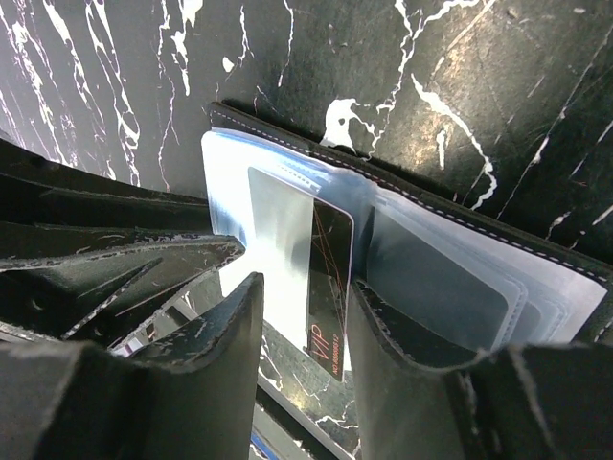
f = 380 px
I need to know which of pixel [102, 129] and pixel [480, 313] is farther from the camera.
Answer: pixel [102, 129]
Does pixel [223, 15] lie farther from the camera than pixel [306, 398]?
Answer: no
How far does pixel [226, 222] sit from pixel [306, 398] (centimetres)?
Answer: approx. 12.5 centimetres
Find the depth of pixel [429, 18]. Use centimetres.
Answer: approx. 9.2 centimetres
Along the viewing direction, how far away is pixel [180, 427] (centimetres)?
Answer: approx. 5.8 centimetres
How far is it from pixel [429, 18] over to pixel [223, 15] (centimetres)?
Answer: approx. 7.9 centimetres
